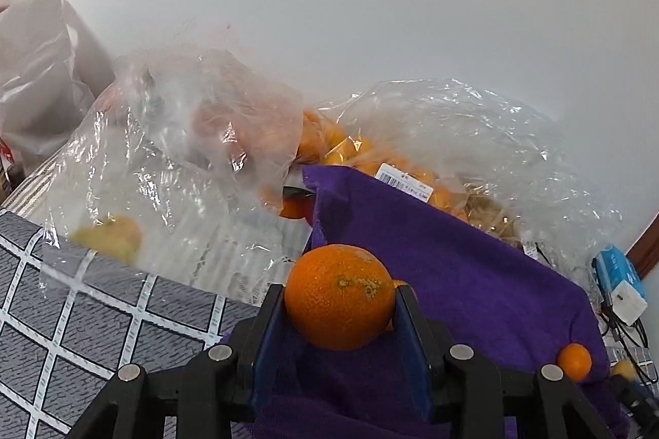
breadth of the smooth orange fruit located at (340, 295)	4 cm.
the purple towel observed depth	27 cm.
